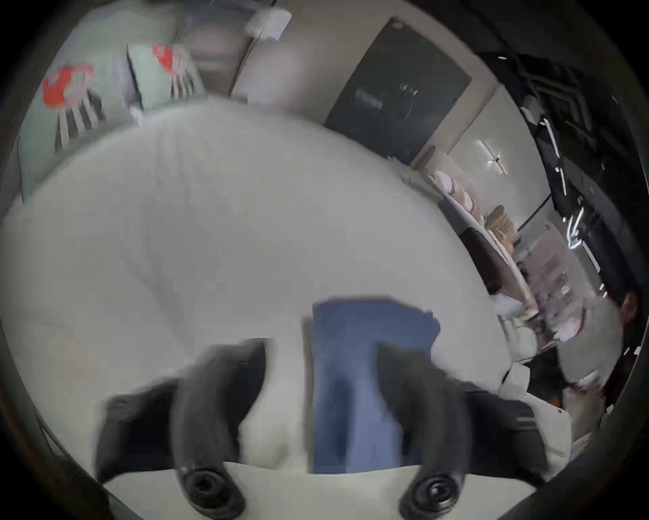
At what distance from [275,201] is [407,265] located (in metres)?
0.283

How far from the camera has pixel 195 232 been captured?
0.198 m

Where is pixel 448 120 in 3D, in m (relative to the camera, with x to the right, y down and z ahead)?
(1.836, -2.073, 1.955)

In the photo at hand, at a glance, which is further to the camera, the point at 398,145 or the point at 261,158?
the point at 398,145

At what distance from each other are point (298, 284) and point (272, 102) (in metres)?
2.709

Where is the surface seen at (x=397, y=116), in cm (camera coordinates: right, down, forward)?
(100.3, -198.0, 205.0)

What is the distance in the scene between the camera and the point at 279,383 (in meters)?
0.144

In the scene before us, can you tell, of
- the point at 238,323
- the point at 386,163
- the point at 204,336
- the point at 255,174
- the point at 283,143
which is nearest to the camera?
the point at 204,336

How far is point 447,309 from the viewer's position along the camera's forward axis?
13.92 inches

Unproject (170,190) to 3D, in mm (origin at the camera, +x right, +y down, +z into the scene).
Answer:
(-231, -103, 214)

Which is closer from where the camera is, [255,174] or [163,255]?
[163,255]

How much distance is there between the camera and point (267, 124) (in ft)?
1.944

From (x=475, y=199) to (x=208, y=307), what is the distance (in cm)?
389.0

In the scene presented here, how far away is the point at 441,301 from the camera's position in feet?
1.181

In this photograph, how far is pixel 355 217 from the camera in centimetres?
39.6

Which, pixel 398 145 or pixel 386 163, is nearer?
pixel 386 163

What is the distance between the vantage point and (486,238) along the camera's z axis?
188.4 cm

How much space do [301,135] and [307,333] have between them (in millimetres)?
730

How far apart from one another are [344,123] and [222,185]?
102.29 inches

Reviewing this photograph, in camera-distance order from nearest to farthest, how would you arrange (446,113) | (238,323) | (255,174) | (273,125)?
(238,323) < (255,174) < (273,125) < (446,113)

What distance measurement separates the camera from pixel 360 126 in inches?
86.75

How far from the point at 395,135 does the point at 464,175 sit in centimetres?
135.5

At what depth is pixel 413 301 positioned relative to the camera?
12.18 inches
